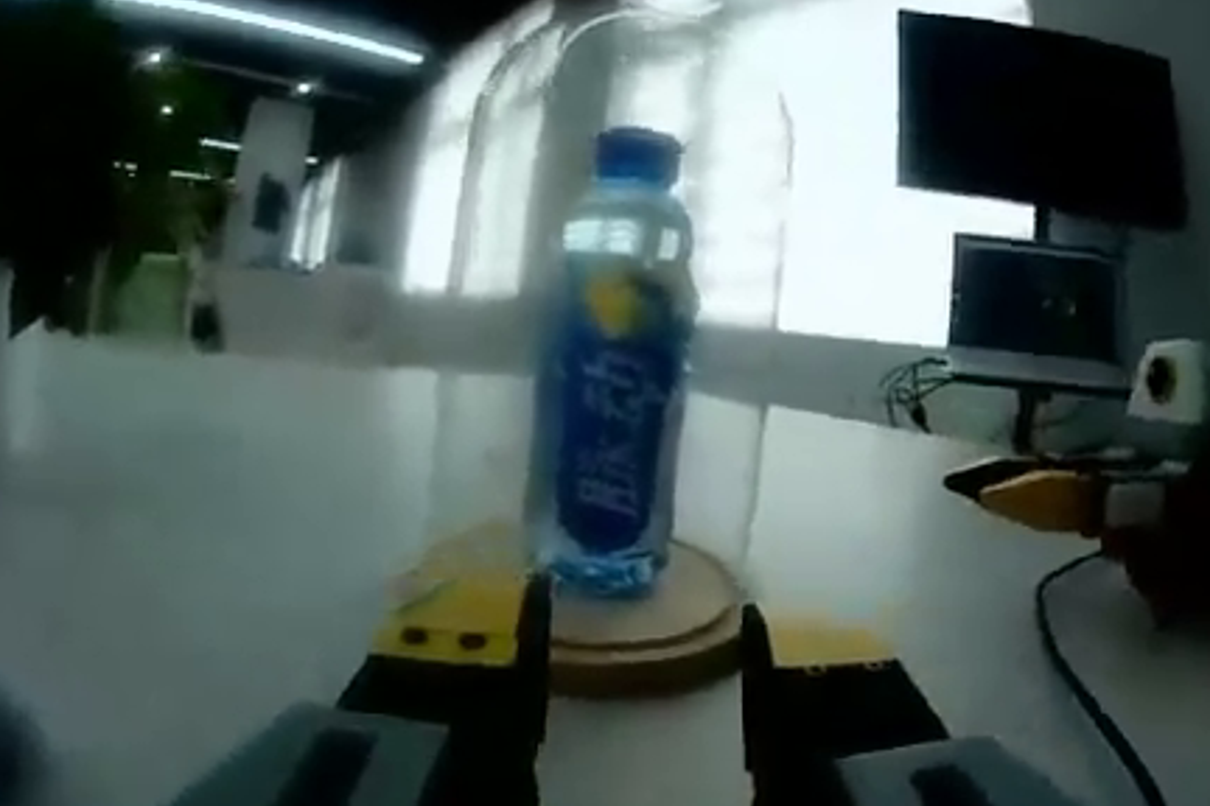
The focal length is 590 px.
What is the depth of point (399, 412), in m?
0.68
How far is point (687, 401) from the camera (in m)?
0.26
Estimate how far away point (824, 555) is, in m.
0.37
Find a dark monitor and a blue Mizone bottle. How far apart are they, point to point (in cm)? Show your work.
Dark monitor: at (1040, 124), depth ≈ 92.8 cm
Blue Mizone bottle: at (623, 365), depth ≈ 24.1 cm
Difference in the image plane ≈ 84.9 cm
Depth difference = 92.8 - 24.1 = 68.7 cm
Straight-line distance = √(difference in the image plane² + depth difference²) = √(84.9² + 68.7²) = 109.2 cm
